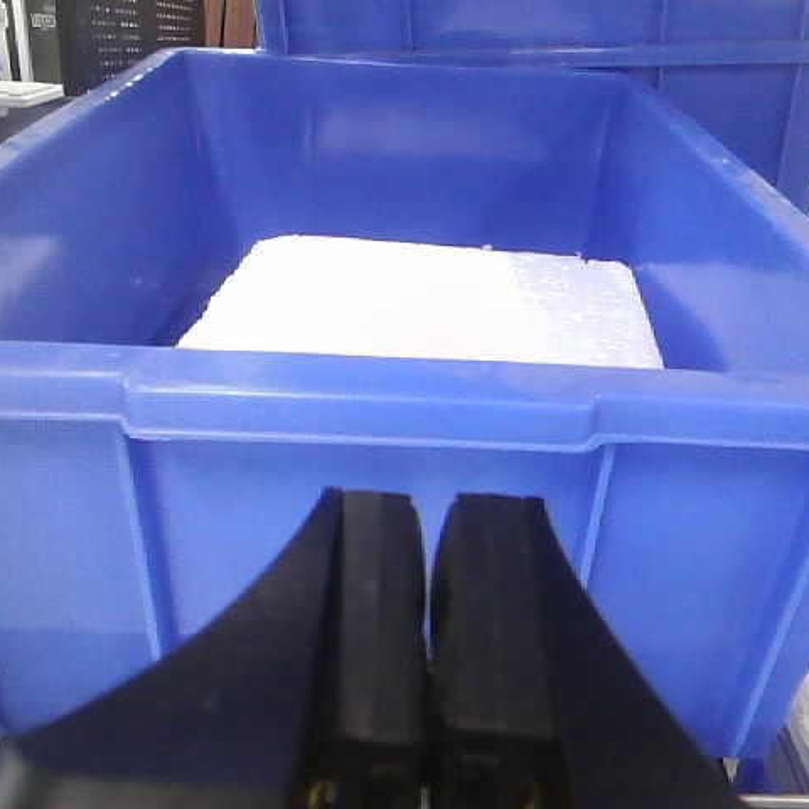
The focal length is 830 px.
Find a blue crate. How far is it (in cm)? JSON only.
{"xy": [393, 219], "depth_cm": 67.3}
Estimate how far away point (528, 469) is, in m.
0.241
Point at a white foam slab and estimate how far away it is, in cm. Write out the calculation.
Pixel: (427, 304)
Opposite edges: (218, 290), (644, 309)
Span in pixels = sqrt((644 - 218)**2 + (309 - 290)**2) = 426 px
True span ~ 25.8 cm
Depth = focal length * true span / span in pixels = 830 * 25.8 / 426 = 50.3 cm
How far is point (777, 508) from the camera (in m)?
0.257
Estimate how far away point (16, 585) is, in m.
0.271
